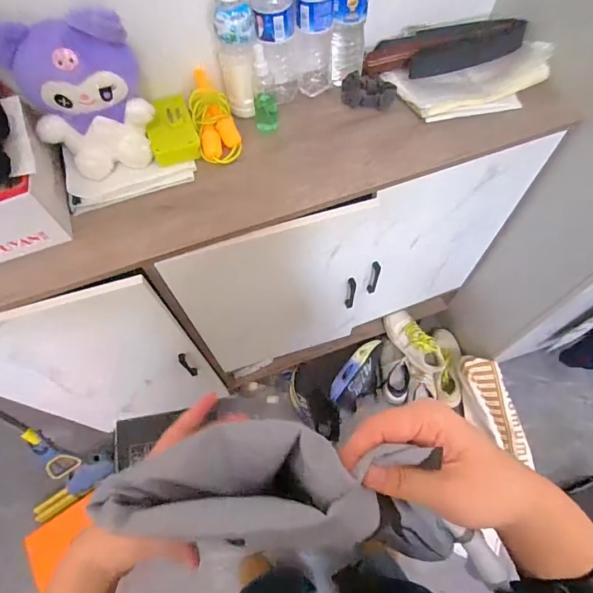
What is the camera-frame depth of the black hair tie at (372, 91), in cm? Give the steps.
Opposite edges: (341, 88), (396, 93)
Physical span across the view ≈ 10.3 cm
Span in the image = √((396 - 341)² + (93 - 88)²) = 55 px
Focal length ≈ 400 px
Distance from the camera = focal length · physical span / span in the image = 400 · 10.3 / 55 = 74.9 cm
